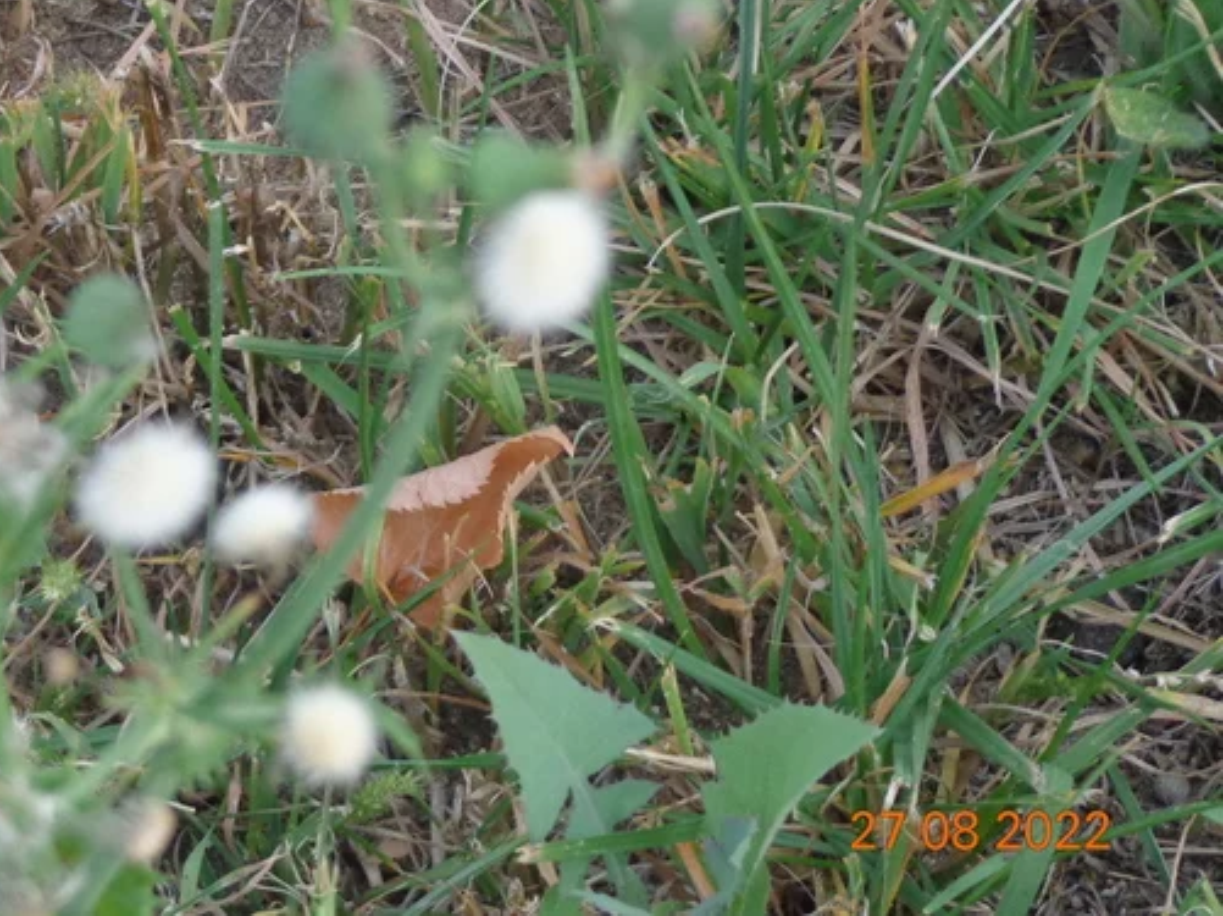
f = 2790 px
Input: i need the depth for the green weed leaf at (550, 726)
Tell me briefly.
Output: Close to 61.9 centimeters.
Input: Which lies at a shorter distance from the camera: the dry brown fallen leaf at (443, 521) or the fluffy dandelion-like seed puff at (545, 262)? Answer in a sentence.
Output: That's the fluffy dandelion-like seed puff.
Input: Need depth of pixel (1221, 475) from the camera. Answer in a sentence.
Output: It's roughly 72.4 centimeters from the lens.
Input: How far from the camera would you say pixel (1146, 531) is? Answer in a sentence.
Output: It's 72.5 centimeters away.
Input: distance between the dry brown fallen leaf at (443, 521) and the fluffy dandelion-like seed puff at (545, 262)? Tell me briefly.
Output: Approximately 26.6 centimeters.
